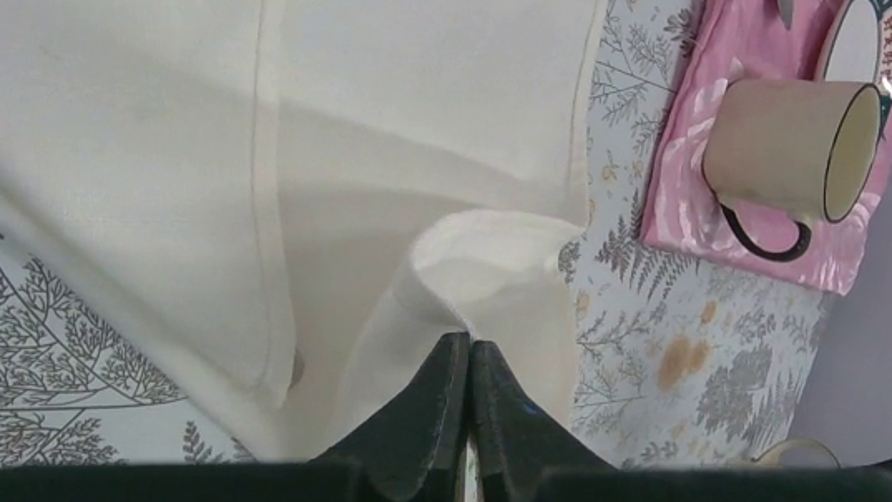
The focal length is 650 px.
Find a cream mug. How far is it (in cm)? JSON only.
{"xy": [793, 142], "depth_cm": 39.9}
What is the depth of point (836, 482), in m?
0.033
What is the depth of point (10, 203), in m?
0.182
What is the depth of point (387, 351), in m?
0.192
